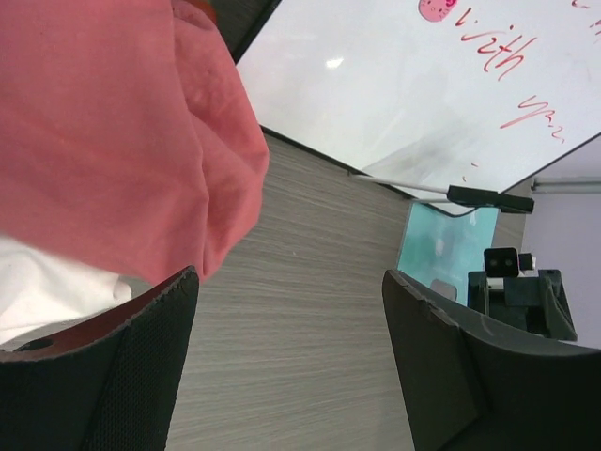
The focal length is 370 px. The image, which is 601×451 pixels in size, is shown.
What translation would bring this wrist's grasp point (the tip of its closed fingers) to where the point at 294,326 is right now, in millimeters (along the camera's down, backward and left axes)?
(81, -220, 4)

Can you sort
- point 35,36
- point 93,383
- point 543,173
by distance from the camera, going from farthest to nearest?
point 543,173 → point 35,36 → point 93,383

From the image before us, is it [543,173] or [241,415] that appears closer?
[241,415]

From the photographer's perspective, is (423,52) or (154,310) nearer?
(154,310)

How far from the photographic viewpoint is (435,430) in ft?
0.314

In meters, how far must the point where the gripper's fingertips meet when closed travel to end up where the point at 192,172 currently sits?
0.096

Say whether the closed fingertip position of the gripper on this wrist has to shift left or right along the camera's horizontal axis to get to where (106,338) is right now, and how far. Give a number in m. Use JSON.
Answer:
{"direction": "left", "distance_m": 0.038}

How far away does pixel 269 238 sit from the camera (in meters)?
0.343

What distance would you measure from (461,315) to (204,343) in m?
0.258

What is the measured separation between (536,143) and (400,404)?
14.69 inches

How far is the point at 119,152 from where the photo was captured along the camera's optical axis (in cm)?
19.1

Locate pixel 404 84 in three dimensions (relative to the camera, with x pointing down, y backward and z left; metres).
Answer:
(-0.121, -0.309, -0.087)

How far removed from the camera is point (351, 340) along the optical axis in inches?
16.80

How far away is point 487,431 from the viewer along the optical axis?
0.238 feet

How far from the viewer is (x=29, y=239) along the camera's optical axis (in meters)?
0.175

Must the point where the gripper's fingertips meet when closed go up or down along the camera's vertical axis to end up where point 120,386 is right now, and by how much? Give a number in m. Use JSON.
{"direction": "down", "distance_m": 0.017}

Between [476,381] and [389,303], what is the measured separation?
0.065m

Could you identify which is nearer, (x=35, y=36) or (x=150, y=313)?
(x=150, y=313)

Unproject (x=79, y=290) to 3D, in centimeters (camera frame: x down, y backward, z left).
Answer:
(3.5, -20.5, 12.5)

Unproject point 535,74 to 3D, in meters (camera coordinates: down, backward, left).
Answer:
(-0.138, -0.329, -0.212)

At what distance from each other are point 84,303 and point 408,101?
0.295 m

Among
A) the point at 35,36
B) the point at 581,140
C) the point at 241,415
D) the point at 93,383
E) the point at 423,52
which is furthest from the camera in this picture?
the point at 581,140

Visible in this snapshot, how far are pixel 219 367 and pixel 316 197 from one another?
0.185 metres

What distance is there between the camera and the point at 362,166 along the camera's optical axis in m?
0.394

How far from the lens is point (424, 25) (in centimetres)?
26.6

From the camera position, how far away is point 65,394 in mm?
62

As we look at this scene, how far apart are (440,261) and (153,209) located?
0.443 metres
